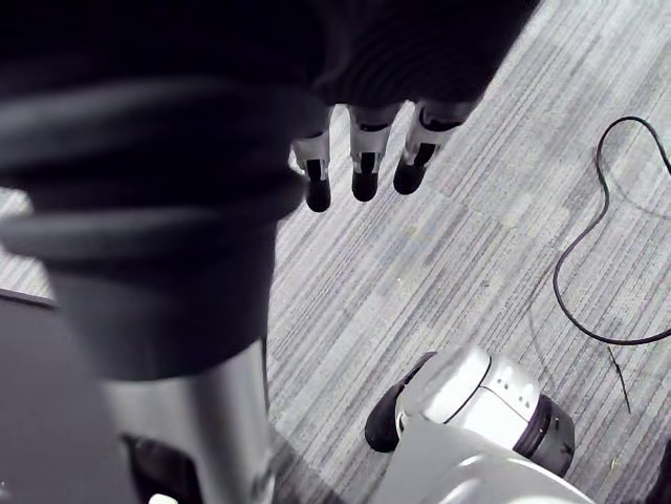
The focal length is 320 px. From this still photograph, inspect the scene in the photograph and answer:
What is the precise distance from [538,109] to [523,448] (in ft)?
2.339

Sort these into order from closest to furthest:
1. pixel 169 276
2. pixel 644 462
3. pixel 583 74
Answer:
pixel 169 276 → pixel 644 462 → pixel 583 74

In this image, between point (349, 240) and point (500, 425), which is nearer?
point (500, 425)

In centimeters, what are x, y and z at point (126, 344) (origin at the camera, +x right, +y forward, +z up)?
(-4.0, 6.4, -1.6)

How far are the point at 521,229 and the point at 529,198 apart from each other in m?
0.067

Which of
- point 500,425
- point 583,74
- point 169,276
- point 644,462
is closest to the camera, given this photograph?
point 169,276

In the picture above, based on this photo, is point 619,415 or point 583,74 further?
point 583,74

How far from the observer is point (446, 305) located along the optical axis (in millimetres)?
603

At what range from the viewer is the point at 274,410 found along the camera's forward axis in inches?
24.06

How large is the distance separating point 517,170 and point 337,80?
71.7 cm

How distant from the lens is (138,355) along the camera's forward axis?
6.5 centimetres

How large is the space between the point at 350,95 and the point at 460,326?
1.940 ft

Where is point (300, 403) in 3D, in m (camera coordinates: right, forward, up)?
(-0.048, 0.606, -0.265)

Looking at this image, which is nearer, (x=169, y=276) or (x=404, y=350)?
(x=169, y=276)

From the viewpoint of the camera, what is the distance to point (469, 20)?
6.0 centimetres

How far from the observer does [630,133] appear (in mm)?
615

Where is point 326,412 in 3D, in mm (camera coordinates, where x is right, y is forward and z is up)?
(2, 591, -274)

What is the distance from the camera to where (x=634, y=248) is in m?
0.559

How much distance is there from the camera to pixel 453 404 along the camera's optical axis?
246 mm

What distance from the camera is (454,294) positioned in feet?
1.987

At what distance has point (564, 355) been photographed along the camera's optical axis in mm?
536

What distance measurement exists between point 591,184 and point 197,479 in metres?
0.786

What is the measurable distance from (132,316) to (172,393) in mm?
20
